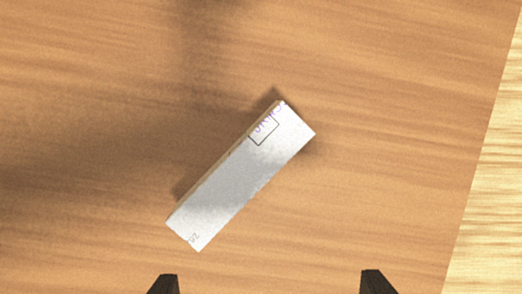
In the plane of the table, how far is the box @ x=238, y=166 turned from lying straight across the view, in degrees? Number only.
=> 46
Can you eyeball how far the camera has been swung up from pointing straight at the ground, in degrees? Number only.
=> 9
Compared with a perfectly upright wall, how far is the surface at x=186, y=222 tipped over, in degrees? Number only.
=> 90
